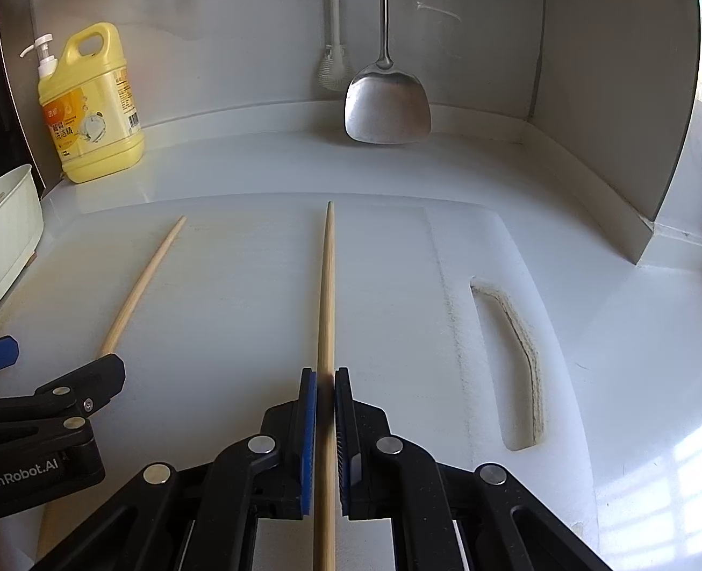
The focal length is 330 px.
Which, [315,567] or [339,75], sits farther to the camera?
[339,75]

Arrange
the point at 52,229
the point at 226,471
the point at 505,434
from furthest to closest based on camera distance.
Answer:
the point at 52,229, the point at 505,434, the point at 226,471

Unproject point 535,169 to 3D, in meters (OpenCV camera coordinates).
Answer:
(0.224, -0.141, 0.338)

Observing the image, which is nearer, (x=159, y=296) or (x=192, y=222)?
(x=159, y=296)

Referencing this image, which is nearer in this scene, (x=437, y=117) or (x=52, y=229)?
(x=52, y=229)

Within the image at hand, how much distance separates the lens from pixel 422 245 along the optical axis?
0.649 feet

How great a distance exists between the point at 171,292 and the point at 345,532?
0.149m

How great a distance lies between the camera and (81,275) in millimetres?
179

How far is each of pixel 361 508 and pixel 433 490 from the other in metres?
0.017

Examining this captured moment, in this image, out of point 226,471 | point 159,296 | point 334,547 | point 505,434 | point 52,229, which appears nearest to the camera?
point 226,471

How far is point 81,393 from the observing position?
0.087m

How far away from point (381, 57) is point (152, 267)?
0.311 meters

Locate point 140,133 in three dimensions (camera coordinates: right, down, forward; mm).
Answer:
(-279, -213, 348)

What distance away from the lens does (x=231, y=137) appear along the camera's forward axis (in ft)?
1.280

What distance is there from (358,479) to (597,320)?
0.190m

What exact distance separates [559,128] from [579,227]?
0.172 metres

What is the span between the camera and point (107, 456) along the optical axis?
0.096 meters

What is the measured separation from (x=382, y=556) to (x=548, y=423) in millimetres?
88

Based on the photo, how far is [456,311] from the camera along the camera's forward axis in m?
0.161

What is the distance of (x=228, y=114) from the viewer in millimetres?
379

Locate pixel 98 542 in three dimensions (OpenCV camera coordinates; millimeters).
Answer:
(-49, 50, 35)

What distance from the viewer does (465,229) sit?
0.214m

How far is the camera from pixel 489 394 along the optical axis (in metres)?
0.127
